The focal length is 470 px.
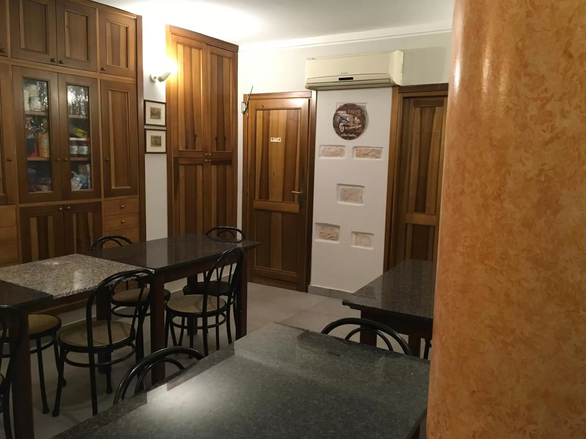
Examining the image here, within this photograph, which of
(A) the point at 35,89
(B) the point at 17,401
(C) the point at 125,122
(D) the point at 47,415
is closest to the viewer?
(B) the point at 17,401

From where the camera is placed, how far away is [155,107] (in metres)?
4.27

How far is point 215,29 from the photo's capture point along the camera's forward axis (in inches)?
177

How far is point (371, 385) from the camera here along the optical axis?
1.38 m

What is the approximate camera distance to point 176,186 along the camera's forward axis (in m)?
4.56

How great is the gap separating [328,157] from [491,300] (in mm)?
4216

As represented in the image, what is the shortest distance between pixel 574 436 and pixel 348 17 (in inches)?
157

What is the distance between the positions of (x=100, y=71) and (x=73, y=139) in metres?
0.60

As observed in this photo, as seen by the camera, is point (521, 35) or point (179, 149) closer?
point (521, 35)

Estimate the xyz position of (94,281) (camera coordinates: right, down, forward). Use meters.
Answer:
(-0.95, 0.30, 2.25)

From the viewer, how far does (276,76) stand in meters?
4.96

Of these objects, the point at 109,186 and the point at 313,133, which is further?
the point at 313,133

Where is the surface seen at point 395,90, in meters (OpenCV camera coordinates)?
(0.94, -1.18, 4.30)

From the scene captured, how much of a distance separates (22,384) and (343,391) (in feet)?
4.95

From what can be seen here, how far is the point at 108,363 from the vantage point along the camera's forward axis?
2.38 m

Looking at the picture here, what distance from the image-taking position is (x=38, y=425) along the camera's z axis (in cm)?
242

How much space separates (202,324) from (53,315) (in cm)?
101

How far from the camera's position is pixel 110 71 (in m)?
3.83

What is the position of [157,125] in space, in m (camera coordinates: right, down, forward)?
(-1.24, -0.86, 4.29)

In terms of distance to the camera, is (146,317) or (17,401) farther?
(146,317)

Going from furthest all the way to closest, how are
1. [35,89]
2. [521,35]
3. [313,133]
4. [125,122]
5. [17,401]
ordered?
[313,133]
[125,122]
[35,89]
[17,401]
[521,35]

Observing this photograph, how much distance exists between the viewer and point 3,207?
127 inches

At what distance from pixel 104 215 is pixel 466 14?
3757 millimetres
